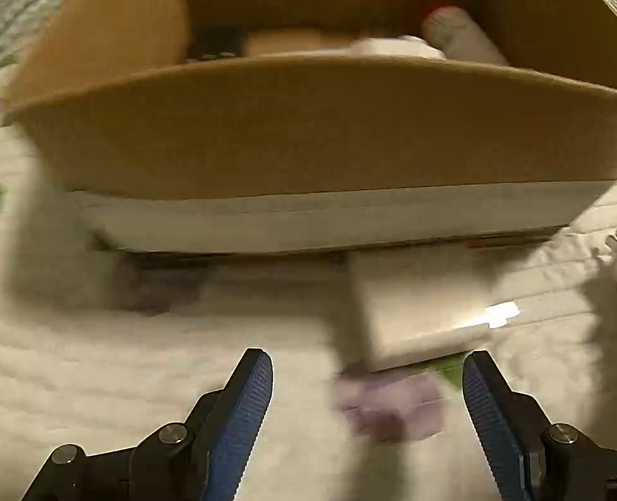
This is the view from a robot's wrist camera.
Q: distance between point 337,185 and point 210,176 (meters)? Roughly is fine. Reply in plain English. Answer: The Euclidean distance from point 337,185 to point 210,176 measures 0.04 meters.
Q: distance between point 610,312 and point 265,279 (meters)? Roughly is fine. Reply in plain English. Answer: The Euclidean distance from point 610,312 to point 265,279 measures 0.17 meters.
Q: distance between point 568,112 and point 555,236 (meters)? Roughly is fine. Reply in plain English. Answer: The Euclidean distance from point 568,112 to point 555,236 measures 0.11 meters.
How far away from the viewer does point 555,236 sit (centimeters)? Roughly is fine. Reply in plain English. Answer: The range from the camera to point 555,236 is 17 centimeters.
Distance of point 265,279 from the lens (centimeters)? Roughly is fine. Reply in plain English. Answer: The distance between the lens and point 265,279 is 17 centimeters.
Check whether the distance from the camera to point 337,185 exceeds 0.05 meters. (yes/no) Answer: yes
